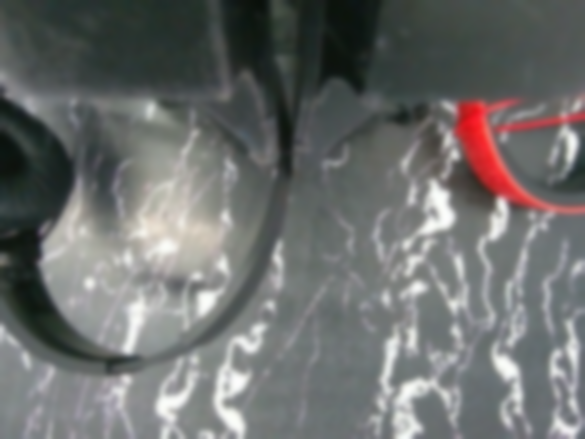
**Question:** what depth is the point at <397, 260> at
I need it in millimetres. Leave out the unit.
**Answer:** 304

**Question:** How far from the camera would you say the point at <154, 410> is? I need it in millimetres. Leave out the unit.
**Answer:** 273

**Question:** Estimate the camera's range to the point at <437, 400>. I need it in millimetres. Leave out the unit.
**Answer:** 313

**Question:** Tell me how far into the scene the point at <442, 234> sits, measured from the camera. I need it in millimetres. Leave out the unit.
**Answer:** 310

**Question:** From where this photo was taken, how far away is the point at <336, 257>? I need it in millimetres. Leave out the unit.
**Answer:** 295

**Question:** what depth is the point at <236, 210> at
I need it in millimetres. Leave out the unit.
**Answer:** 280

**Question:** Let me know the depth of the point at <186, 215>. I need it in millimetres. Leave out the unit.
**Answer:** 274

